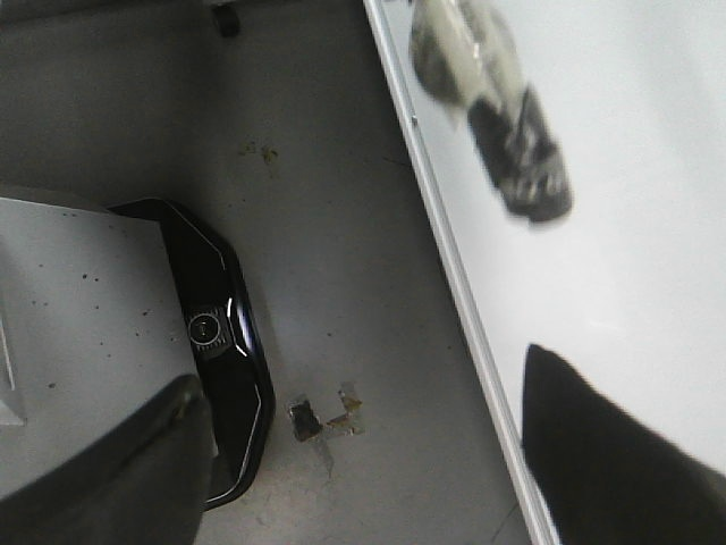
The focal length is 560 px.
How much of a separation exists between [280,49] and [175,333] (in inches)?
26.07

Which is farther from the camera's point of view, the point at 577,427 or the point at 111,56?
the point at 111,56

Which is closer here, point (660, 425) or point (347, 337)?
point (660, 425)

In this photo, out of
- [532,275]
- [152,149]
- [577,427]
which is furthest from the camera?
[152,149]

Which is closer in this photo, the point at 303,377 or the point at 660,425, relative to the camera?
the point at 660,425

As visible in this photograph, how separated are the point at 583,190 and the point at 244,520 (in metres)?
0.898

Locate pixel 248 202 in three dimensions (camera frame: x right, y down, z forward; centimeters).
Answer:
(-21.9, -11.3, 110.8)

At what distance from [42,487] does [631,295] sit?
319 mm

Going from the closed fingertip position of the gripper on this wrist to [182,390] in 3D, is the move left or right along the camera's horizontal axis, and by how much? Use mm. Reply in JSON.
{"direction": "left", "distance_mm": 35}

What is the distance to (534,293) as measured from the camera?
37.5 cm

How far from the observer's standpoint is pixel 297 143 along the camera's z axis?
3.752 feet

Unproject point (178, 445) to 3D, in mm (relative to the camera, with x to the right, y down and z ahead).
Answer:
(-31, 31, 95)

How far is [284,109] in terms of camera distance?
1.155 metres

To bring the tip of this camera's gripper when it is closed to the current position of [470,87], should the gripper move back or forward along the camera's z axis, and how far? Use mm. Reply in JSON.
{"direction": "forward", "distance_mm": 45}

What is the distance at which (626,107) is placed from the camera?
31.5 centimetres

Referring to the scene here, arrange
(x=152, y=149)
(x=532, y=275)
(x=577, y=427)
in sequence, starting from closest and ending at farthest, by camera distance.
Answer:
(x=577, y=427)
(x=532, y=275)
(x=152, y=149)

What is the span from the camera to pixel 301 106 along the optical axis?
116.0 cm

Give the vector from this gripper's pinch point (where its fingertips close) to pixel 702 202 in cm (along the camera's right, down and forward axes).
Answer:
(17.4, -6.1, 17.4)

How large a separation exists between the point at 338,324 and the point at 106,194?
508 mm

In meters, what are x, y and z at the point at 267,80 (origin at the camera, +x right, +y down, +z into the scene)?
(-0.192, -0.372, 1.163)

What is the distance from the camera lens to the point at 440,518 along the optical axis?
1.028 m

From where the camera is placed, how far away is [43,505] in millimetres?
69

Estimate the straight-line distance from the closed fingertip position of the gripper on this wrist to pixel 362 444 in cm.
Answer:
97.4

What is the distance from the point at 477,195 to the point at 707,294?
16.0 centimetres

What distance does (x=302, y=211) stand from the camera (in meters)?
1.116

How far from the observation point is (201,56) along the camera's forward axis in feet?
3.797

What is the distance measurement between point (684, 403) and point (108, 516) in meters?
0.318
